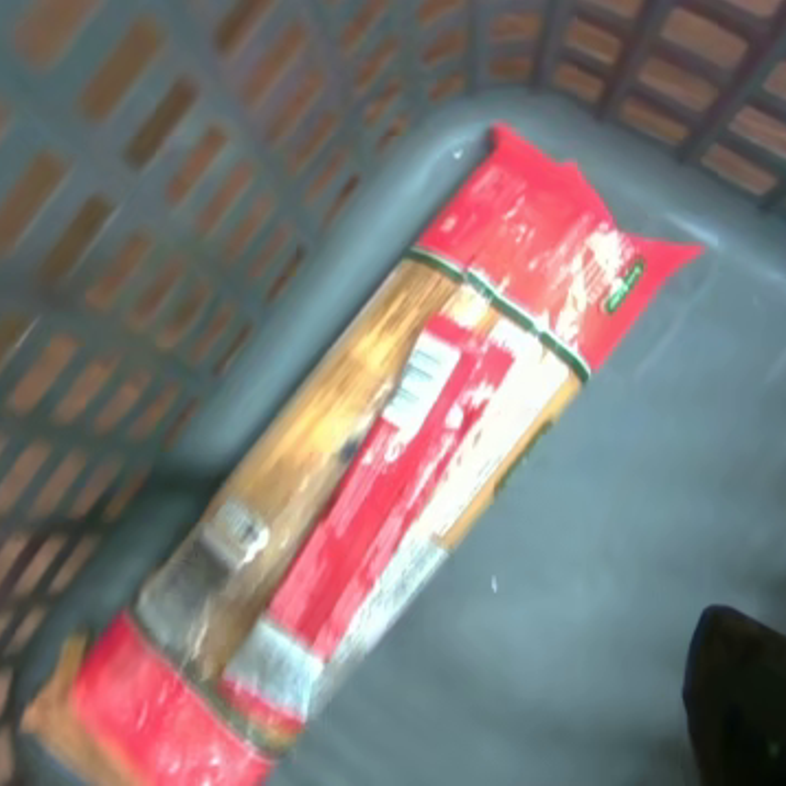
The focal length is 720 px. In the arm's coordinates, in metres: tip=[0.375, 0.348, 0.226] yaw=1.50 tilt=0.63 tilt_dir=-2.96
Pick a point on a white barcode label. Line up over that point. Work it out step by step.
White barcode label: pixel (435, 356)
Spot straight below the gripper: (378, 558)
Gap right in the image ≈ 0.021 m
Gap up in the image ≈ 0.072 m
Image right, in the arm's axes = (cos(yaw), sin(yaw)) = (cos(1.50), sin(1.50)) = (0.071, 0.997)
Image up, in the arm's axes = (-sin(yaw), cos(yaw)) = (-0.997, 0.071)
Move = gap right * image right + gap up * image up = 0.021 * (0.071, 0.997) + 0.072 * (-0.997, 0.071) = (-0.070, 0.026) m
Target = tip + move = (0.375, 0.348) + (-0.070, 0.026) = (0.305, 0.374) m
Distance to move = sqrt((-0.070)^2 + 0.026^2) = 0.075 m
Already lined up (within 0.02 m)? 0.075 >= 0.02, so no
